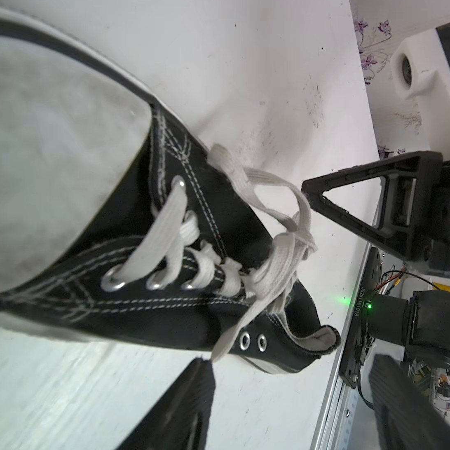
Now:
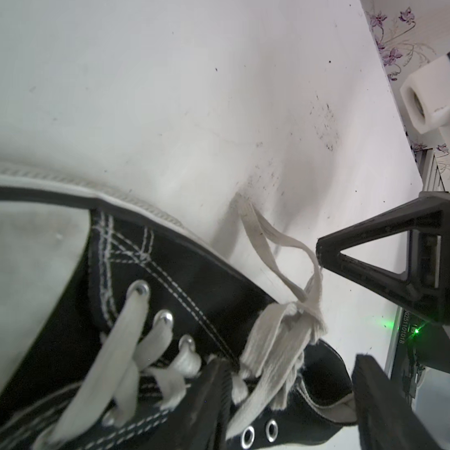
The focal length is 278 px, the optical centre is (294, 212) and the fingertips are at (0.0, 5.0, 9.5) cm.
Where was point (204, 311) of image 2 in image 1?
[218, 226]
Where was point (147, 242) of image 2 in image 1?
[187, 146]
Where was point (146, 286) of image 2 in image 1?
[183, 183]
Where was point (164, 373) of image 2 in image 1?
[200, 254]
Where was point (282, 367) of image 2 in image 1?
[283, 277]
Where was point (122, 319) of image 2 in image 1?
[172, 199]
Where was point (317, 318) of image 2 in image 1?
[308, 242]
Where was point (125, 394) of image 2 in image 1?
[173, 257]
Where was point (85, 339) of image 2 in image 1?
[140, 209]
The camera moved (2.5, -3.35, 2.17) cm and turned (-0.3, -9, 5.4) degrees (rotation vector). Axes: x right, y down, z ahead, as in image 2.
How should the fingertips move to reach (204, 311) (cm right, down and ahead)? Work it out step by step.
In image 1: (218, 226)
Lens distortion: small
With the camera's turn undone = (218, 226) rotated by (0.3, 9, -5.4) degrees = (265, 229)
Disparity in y = 229 - 311 = -82 px
Pixels from centre = 229 - 212 = 17 px
Depth = (focal length × move down - pixels from centre × move ahead) / disparity = (278 × (-3.35) - 17 × 2.17) / (-82) = (-931.3 - 36.89) / (-82) = -968.19 / (-82) = 11.8 cm
Right of the camera ≈ -3.8 cm
Down from the camera ≈ 4.0 cm
From the fingertips = (right, down, depth) - fingertips = (-3.8, 4.0, 11.8) - (0.0, 5.0, 9.5) = (-3.8, -1.0, 2.3) cm
Would closing now pinch that exact spot? no
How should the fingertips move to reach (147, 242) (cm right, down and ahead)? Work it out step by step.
In image 1: (187, 146)
Lens distortion: small
With the camera's turn undone = (187, 146) rotated by (0.3, 9, -5.4) degrees = (229, 156)
Disparity in y = 156 - 242 = -86 px
Pixels from centre = 156 - 212 = -56 px
Depth = (focal length × move down - pixels from centre × move ahead) / disparity = (278 × (-3.35) - (-56) × 2.17) / (-86) = (-931.3 - (-121.52)) / (-86) = -809.78 / (-86) = 9.4 cm
Right of the camera = (x - centre x) × depth / focal length = (147 - 294) × 9.4 / 278 = -5.0 cm
Down from the camera = (y - centre y) × depth / focal length = (242 - 212) × 9.4 / 278 = 1.0 cm
From the fingertips = (right, down, depth) - fingertips = (-5.0, 1.0, 9.4) - (0.0, 5.0, 9.5) = (-5.0, -4.0, -0.1) cm
Would closing now pinch that exact spot? no
